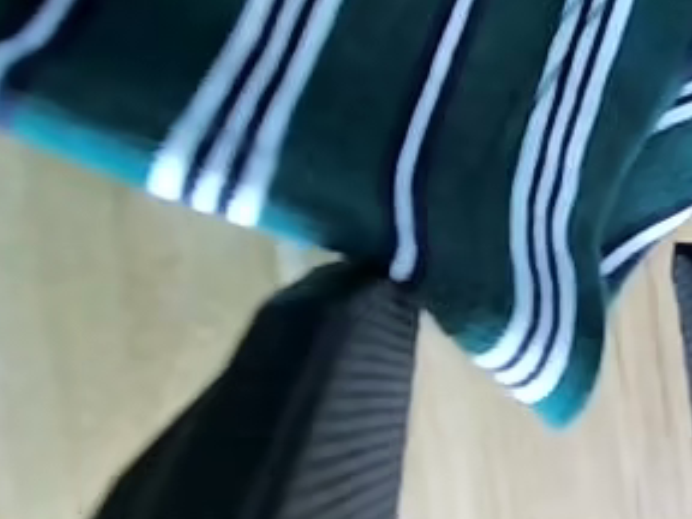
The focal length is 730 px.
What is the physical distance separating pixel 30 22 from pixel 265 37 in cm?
2.7

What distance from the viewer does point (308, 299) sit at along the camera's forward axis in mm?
76

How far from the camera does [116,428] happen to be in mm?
111

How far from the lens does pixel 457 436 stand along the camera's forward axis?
0.406ft

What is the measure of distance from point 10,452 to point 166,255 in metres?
0.032

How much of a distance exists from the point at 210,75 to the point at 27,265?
0.036 metres

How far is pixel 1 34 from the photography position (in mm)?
94

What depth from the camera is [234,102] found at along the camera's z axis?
0.310ft

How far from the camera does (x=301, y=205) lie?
0.309ft

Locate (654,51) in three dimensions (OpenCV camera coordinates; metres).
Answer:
(0.048, -0.032, 0.106)

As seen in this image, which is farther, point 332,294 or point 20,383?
point 20,383

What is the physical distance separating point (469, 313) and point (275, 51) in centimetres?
4.2

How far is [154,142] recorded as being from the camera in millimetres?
94

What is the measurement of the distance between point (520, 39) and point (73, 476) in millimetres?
87

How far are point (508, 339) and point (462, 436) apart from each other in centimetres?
3.5

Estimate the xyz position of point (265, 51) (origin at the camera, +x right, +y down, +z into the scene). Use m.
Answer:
(-0.010, -0.027, 0.095)

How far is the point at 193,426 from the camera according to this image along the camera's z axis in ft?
0.221

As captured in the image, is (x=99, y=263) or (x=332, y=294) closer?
(x=332, y=294)

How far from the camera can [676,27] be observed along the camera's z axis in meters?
0.106

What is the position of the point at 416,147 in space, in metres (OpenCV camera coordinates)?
(0.009, -0.015, 0.097)
